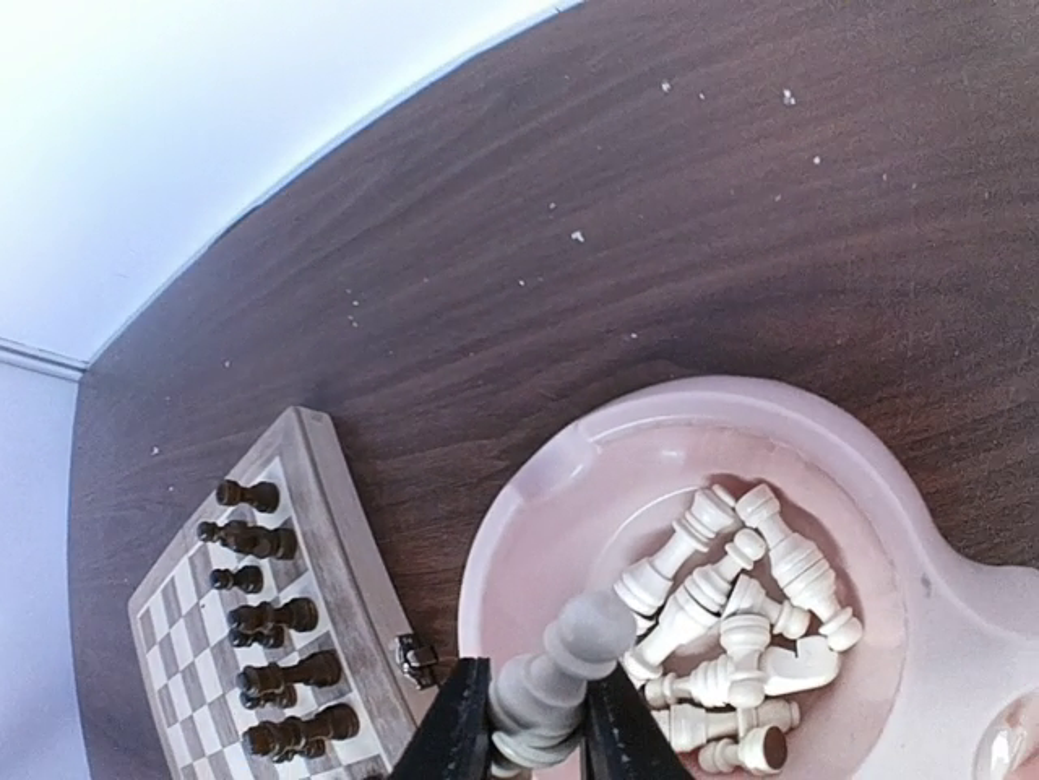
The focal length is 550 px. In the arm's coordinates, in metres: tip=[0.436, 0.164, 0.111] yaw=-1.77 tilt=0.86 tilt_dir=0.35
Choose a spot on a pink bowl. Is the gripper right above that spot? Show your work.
Pink bowl: pixel (596, 499)
Going straight down, the gripper lands at: (674, 618)
Error right in the picture: about -0.018 m
Error up in the picture: about 0.039 m
Picture right, in the arm's axes = (cos(yaw), sin(yaw)) = (cos(-1.77), sin(-1.77)) = (-0.198, -0.980)
Picture up, in the arm's axes = (-sin(yaw), cos(yaw)) = (0.980, -0.198)
Move = error right * picture right + error up * picture up = -0.018 * (-0.198, -0.980) + 0.039 * (0.980, -0.198) = (0.042, 0.010) m
Target = tip + move = (0.436, 0.164) + (0.042, 0.010) = (0.478, 0.174) m
Length of the move = sqrt(0.042^2 + 0.010^2) = 0.043 m
Lined up (within 0.02 m)? 0.043 >= 0.02, so no
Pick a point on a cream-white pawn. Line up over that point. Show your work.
Cream-white pawn: pixel (802, 572)
Going straight down, the gripper lands at: (674, 618)
Error right in the picture: about 0.042 m
Error up in the picture: about 0.013 m
Picture right, in the arm's axes = (cos(yaw), sin(yaw)) = (cos(-1.77), sin(-1.77)) = (-0.198, -0.980)
Picture up, in the arm's axes = (-sin(yaw), cos(yaw)) = (0.980, -0.198)
Move = error right * picture right + error up * picture up = 0.042 * (-0.198, -0.980) + 0.013 * (0.980, -0.198) = (0.004, -0.044) m
Target = tip + move = (0.436, 0.164) + (0.004, -0.044) = (0.440, 0.120) m
Length of the move = sqrt(0.004^2 + (-0.044)^2) = 0.044 m
Already lined up (within 0.02 m)? 0.044 >= 0.02, so no
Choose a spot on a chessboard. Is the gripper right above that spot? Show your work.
Chessboard: pixel (189, 658)
Going straight down, the gripper lands at: (674, 618)
Error right in the picture: about -0.308 m
Error up in the picture: about -0.062 m
Picture right, in the arm's axes = (cos(yaw), sin(yaw)) = (cos(-1.77), sin(-1.77)) = (-0.198, -0.980)
Picture up, in the arm's axes = (-sin(yaw), cos(yaw)) = (0.980, -0.198)
Move = error right * picture right + error up * picture up = -0.308 * (-0.198, -0.980) + (-0.062) * (0.980, -0.198) = (0.000, 0.314) m
Target = tip + move = (0.436, 0.164) + (0.000, 0.314) = (0.436, 0.478) m
Length of the move = sqrt(0.000^2 + 0.314^2) = 0.314 m
Lined up (within 0.02 m)? 0.314 >= 0.02, so no
